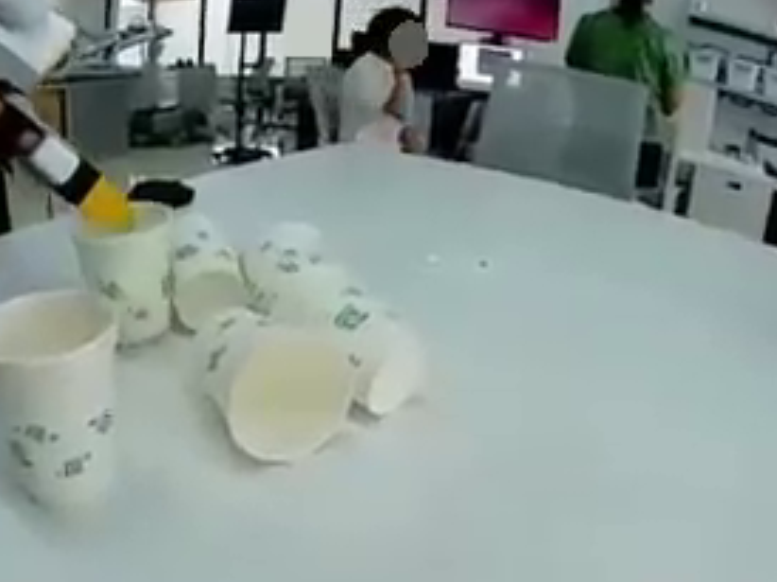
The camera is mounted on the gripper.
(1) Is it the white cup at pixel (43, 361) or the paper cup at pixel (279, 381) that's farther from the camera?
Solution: The paper cup is the farther one.
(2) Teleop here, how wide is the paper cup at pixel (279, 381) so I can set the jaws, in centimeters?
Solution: Maybe 7.9cm.
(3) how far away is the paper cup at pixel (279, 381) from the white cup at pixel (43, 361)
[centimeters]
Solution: Around 12.1cm, point to point.
